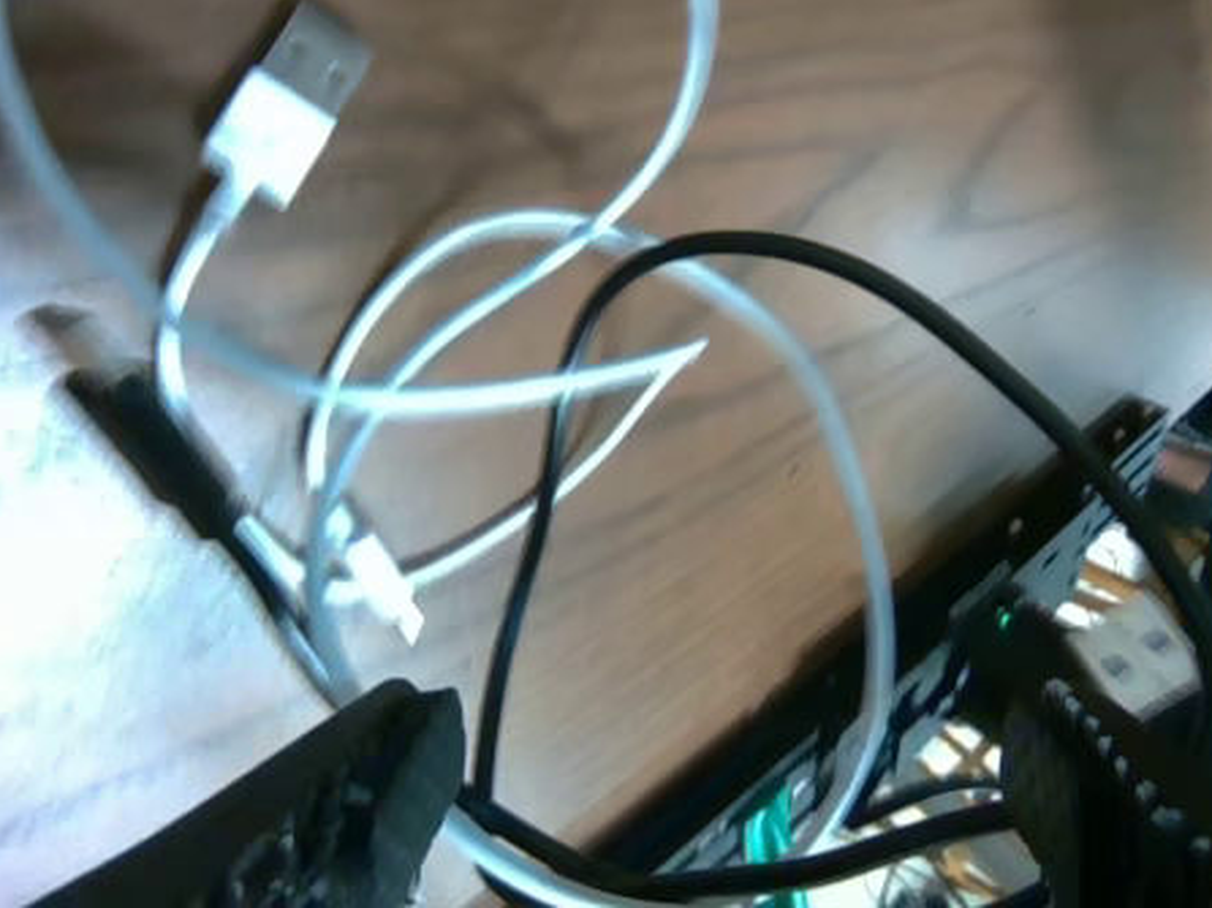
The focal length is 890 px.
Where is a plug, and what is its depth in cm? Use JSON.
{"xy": [275, 123], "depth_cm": 13.6}
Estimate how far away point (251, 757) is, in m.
0.18
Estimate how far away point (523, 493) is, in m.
0.20
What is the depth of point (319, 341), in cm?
15.6
